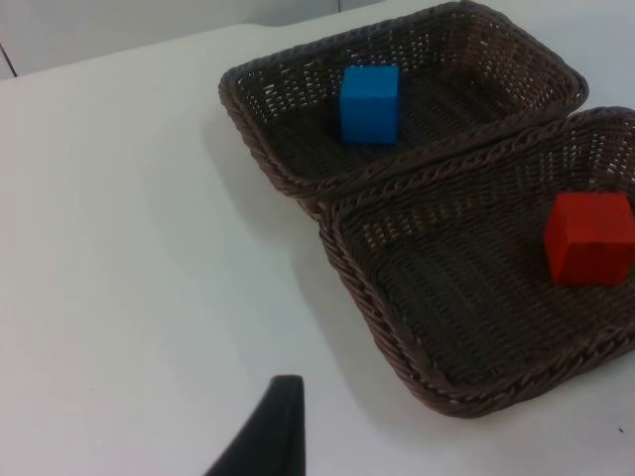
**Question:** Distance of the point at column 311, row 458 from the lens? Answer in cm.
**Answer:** About 39.9 centimetres

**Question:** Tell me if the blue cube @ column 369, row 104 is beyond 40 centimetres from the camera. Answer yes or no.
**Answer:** Yes

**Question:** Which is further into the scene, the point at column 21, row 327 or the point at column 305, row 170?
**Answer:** The point at column 305, row 170

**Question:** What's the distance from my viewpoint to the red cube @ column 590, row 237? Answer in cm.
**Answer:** About 42.7 centimetres

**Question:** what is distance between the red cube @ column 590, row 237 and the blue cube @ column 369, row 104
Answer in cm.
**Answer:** About 21.5 centimetres

